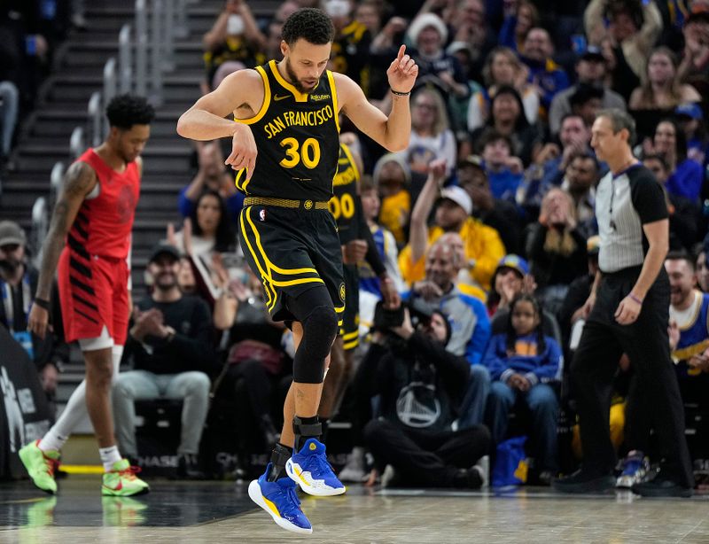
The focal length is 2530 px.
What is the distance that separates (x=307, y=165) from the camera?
12138mm

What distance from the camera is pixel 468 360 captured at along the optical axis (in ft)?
63.3

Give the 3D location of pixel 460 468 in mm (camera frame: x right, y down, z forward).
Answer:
(749, 1389, 17933)

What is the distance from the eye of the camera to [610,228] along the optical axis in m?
16.5

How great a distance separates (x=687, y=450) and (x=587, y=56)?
30.4 ft

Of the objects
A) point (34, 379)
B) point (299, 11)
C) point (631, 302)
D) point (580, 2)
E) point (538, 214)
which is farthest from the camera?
point (580, 2)

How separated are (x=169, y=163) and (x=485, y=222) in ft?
20.2

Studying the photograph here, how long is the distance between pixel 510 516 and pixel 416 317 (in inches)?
224

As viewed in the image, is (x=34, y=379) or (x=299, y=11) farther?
(x=34, y=379)

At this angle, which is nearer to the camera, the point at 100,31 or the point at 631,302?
the point at 631,302

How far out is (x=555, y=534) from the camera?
11.8 metres

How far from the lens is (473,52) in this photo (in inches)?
1086

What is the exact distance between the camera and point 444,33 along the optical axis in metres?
27.1

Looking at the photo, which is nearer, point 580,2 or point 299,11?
point 299,11

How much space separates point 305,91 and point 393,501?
12.7ft

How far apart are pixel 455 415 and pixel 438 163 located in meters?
2.48

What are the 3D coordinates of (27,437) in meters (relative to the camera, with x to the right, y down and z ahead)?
(-2.42, 1.23, 18.81)

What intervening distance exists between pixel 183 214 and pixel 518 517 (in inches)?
418

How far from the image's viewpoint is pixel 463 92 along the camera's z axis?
1031 inches

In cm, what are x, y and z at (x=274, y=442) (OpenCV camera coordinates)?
(-59, 126, 1877)

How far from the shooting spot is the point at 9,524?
12632mm

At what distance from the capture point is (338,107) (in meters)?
12.5

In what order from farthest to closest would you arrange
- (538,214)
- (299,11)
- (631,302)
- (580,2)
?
1. (580,2)
2. (538,214)
3. (631,302)
4. (299,11)
